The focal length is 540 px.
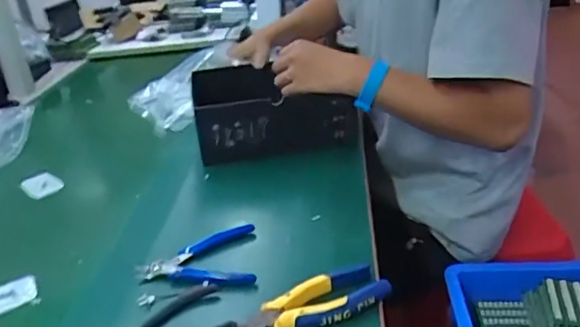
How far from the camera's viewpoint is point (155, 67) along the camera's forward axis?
150.6cm

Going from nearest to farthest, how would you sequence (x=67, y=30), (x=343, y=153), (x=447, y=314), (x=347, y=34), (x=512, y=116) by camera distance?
(x=512, y=116) → (x=343, y=153) → (x=447, y=314) → (x=347, y=34) → (x=67, y=30)

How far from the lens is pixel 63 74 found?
1.453m

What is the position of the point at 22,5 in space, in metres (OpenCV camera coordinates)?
(-0.717, -0.424, 1.462)

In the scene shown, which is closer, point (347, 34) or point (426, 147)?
point (426, 147)

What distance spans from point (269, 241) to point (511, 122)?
0.368 meters

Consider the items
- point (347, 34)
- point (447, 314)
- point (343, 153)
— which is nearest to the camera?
point (343, 153)

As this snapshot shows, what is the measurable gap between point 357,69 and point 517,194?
0.335m

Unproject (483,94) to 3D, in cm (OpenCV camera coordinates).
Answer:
(24.7, -8.8, 69.3)

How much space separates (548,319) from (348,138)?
15.05 inches

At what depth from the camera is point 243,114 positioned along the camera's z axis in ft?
2.548

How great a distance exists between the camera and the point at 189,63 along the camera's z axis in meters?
1.078

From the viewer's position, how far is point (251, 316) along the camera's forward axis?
0.542 m

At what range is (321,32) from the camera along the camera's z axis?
1.103 meters

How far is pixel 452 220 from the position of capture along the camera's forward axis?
866 mm

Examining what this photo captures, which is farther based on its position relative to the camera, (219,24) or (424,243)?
(219,24)

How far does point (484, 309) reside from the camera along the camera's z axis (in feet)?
2.722

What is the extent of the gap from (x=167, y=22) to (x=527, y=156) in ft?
3.813

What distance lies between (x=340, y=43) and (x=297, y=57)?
547 millimetres

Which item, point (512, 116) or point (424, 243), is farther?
point (424, 243)

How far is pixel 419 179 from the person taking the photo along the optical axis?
897 mm

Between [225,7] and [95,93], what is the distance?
1.438 ft

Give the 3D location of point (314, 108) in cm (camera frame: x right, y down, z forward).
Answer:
(3.6, -8.2, 80.2)
